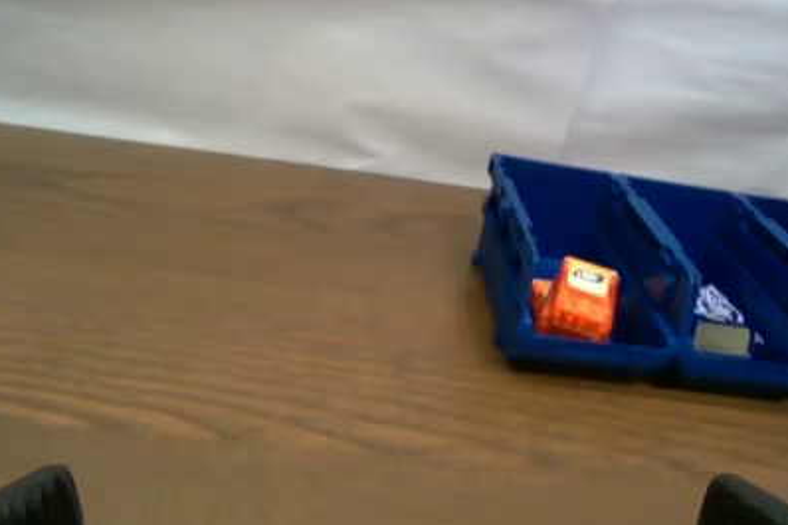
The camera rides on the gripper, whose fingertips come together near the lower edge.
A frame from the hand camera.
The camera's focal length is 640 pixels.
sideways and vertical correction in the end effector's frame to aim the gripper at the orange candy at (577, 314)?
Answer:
right 10.3 centimeters, down 11.9 centimeters
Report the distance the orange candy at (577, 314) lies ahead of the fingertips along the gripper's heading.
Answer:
27.1 centimeters
